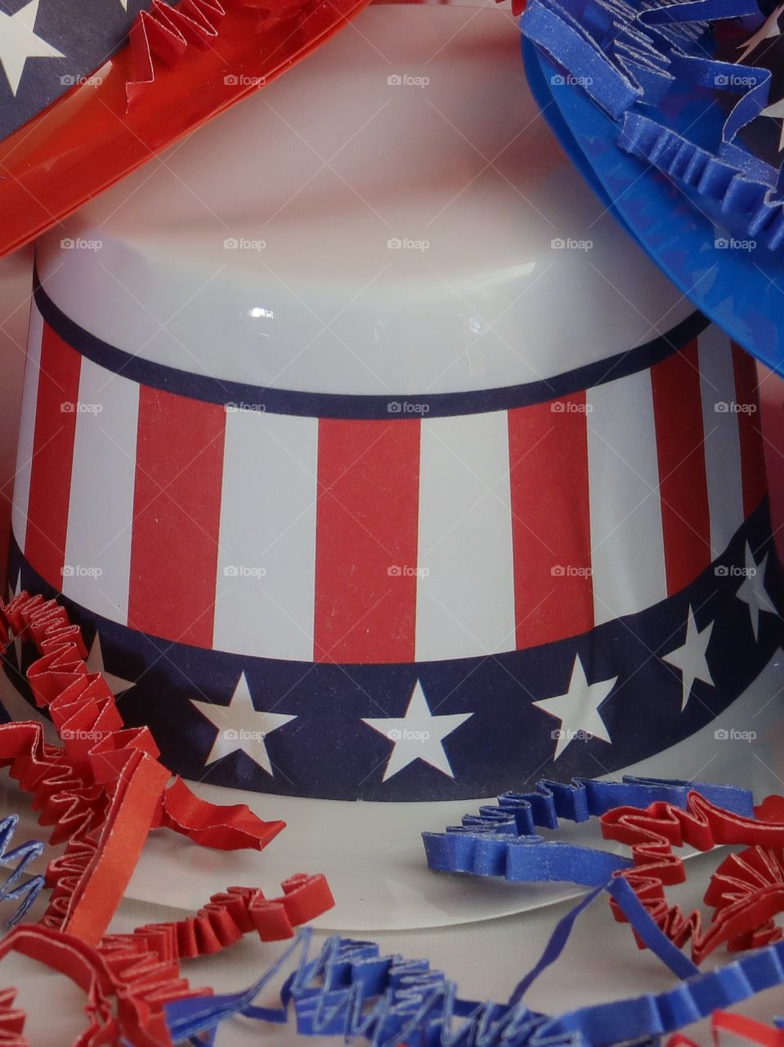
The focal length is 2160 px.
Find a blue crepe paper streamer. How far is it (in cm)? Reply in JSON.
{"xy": [544, 811], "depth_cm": 22.3}
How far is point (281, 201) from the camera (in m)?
0.23
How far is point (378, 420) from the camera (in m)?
0.22
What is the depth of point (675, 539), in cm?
23.6
